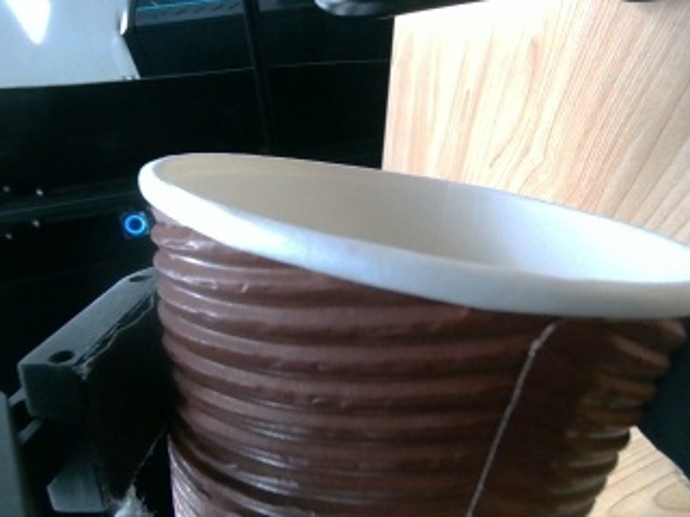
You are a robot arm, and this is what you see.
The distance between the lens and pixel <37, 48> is 2.3 m.
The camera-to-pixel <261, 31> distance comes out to 1.2 m.
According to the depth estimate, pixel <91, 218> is 1.3 m from the camera.
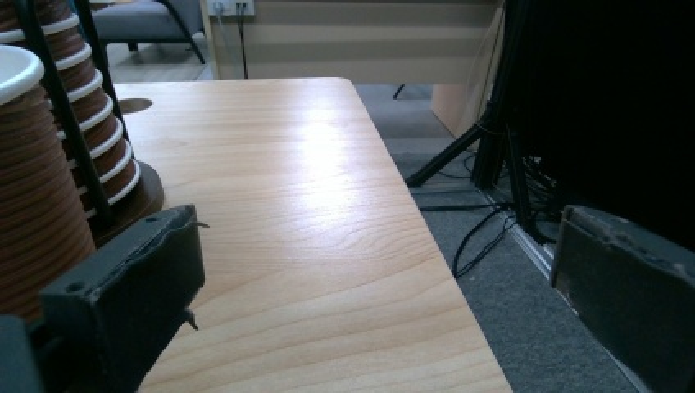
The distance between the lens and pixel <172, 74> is 2.7 m.
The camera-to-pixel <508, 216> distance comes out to 1.3 m.
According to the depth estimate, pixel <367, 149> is 0.3 m from the camera.
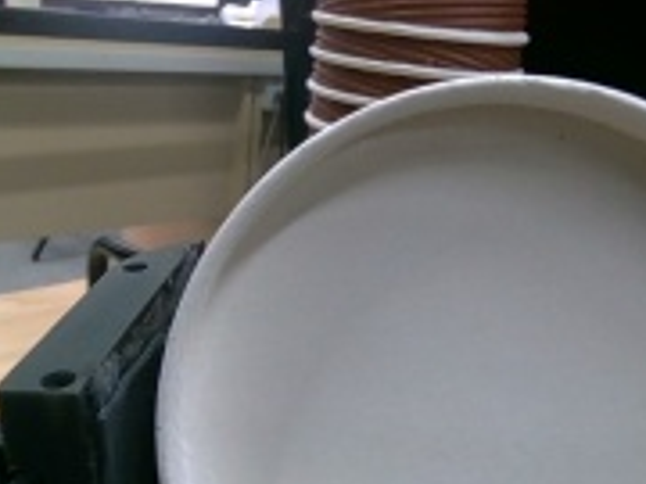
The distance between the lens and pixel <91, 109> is 1.7 m.
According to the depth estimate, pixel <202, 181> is 1.9 m from the camera.
